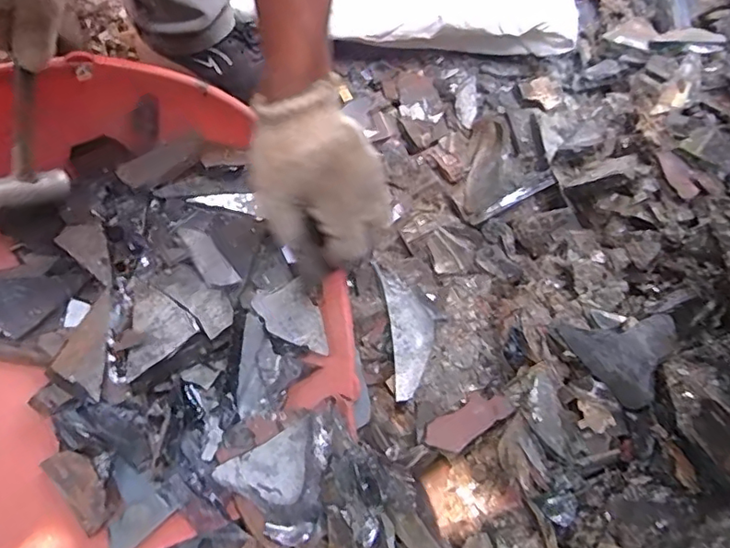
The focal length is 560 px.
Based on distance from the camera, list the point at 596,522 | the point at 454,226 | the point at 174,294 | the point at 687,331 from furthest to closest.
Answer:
1. the point at 454,226
2. the point at 174,294
3. the point at 687,331
4. the point at 596,522

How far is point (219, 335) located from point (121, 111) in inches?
9.55

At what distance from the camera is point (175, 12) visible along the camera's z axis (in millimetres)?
617

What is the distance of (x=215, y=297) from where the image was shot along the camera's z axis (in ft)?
1.692

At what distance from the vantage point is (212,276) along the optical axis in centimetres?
52.0

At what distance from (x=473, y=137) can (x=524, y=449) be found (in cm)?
36.7

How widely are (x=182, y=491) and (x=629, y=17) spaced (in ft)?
2.396

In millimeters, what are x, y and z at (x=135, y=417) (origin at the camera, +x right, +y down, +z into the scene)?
(-201, 126, 493)

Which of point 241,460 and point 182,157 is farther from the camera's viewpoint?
point 182,157

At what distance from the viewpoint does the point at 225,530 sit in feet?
1.508

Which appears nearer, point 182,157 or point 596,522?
point 596,522

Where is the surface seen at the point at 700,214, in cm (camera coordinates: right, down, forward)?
(29.6, -5.3, 49.0)

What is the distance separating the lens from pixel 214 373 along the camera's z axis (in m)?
0.512

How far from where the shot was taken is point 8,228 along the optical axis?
52.2 centimetres

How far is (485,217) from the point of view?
60.8cm

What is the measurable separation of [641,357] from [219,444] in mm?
352

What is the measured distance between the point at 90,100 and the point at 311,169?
0.906 feet

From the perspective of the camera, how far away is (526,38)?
2.128 ft

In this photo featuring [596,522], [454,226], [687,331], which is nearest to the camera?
[596,522]

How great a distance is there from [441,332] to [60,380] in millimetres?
342

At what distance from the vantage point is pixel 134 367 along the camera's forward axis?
0.481 m

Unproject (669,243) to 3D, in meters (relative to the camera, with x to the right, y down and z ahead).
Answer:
(0.269, -0.027, 0.492)
